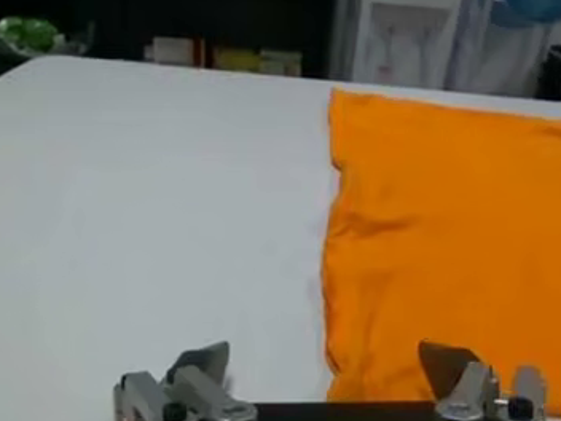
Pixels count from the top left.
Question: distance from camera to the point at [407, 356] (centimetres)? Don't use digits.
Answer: twenty-five centimetres

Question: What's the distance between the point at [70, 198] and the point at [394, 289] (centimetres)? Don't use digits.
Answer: twenty-two centimetres

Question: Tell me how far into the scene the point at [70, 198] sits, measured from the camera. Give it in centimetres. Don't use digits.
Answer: thirty-six centimetres

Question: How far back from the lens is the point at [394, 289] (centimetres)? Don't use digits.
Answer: twenty-nine centimetres

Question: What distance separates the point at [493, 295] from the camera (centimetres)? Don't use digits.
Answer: twenty-nine centimetres

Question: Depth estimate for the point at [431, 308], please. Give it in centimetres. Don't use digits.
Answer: twenty-eight centimetres

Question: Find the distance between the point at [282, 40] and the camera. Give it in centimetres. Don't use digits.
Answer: one hundred eighty-nine centimetres

